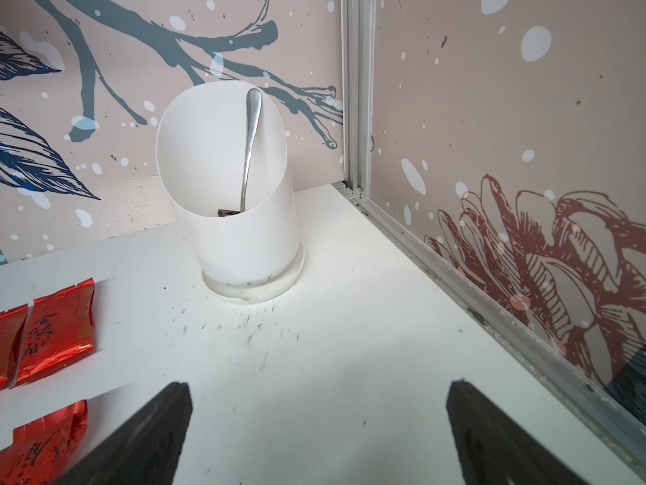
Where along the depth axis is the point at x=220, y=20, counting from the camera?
Approx. 39.8 cm.
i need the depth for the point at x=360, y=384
Approx. 21.5 cm.
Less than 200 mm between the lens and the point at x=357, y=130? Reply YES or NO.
NO.
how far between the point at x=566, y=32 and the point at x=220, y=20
Approx. 41.8 cm.
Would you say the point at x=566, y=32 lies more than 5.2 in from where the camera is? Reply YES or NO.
YES.
